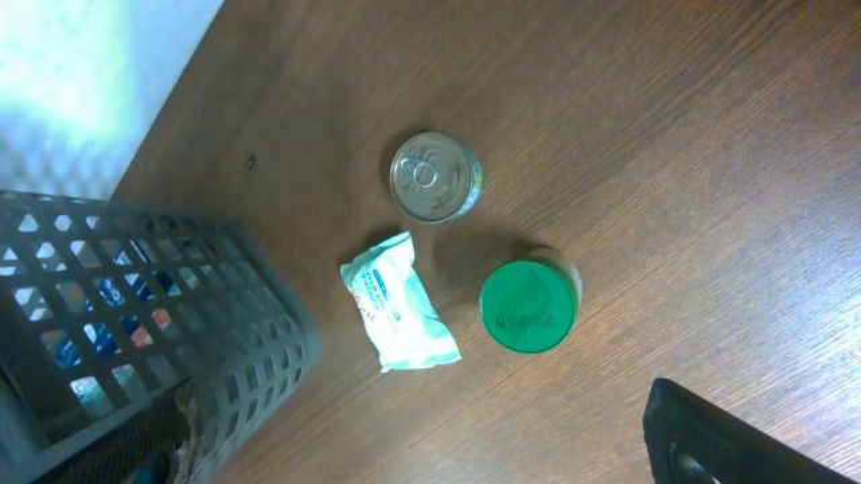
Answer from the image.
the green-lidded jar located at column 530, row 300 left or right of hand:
right
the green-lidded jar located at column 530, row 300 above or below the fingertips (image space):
above
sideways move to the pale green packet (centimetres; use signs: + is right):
-1.8
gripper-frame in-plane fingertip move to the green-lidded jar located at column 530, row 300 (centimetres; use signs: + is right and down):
(7.0, 8.9)
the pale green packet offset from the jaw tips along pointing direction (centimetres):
24.4
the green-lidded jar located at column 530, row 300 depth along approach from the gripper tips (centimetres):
18.2
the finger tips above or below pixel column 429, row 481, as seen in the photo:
above
